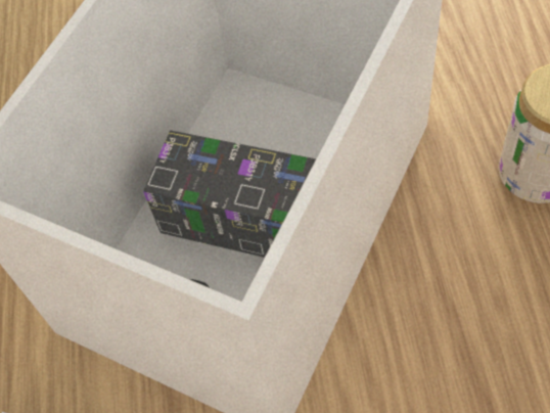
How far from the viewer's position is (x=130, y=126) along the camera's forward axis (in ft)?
2.099

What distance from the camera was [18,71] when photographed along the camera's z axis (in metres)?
0.805

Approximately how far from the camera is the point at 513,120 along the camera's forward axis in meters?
0.628

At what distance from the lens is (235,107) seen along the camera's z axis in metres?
0.755

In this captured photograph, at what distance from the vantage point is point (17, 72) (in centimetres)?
80.5

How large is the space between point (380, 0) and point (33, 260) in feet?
1.030

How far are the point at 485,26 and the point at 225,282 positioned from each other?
35.0 centimetres

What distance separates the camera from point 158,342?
53.3 centimetres

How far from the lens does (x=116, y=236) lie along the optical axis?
68.2cm

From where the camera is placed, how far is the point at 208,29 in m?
0.710

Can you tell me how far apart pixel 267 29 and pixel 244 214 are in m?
0.179

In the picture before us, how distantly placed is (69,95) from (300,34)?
225 millimetres

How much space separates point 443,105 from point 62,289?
1.251 ft

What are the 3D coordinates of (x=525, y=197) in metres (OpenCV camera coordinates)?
(0.200, -0.007, 0.676)

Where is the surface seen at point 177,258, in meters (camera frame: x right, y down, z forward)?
(-0.080, 0.043, 0.681)

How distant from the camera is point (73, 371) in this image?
64.2cm

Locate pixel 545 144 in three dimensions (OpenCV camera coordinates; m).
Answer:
(0.195, -0.045, 0.611)
